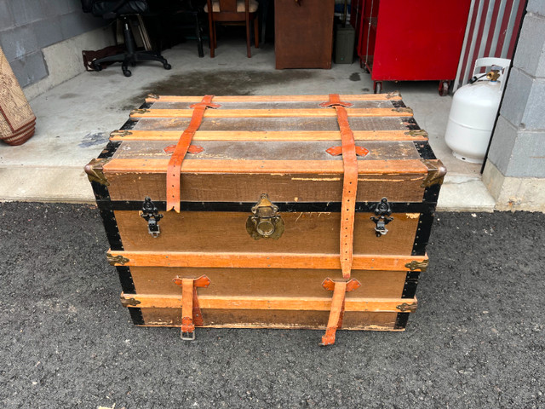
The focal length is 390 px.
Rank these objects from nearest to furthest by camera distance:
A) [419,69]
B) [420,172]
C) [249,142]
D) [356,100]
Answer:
1. [420,172]
2. [249,142]
3. [356,100]
4. [419,69]

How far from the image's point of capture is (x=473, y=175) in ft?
10.7

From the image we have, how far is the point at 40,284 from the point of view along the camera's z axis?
2.49 m

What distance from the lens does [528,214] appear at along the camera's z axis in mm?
3006

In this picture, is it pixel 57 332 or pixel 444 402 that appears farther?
pixel 57 332

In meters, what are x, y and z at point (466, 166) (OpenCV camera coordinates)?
(1.69, -0.33, 3.40)

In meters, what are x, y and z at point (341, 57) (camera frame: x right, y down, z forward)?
(1.08, -2.32, 6.18)

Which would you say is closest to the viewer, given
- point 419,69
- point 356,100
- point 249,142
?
point 249,142

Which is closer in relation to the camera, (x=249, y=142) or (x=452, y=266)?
(x=249, y=142)

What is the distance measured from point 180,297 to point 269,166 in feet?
2.92

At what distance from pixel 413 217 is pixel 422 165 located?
0.24m

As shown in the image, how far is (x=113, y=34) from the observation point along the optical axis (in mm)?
7004

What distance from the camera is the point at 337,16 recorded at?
718 cm

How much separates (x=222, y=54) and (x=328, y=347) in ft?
20.0

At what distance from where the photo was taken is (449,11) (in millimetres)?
4293

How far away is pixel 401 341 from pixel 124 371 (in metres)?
1.43

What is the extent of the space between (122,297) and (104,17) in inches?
192

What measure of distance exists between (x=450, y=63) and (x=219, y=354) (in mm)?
4265

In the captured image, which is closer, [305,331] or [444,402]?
[444,402]

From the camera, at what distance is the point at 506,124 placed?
2832mm

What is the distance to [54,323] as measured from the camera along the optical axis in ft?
7.28

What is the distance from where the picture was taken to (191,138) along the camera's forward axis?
1.87 meters

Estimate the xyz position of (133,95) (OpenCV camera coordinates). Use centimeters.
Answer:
(-182, -142, 511)
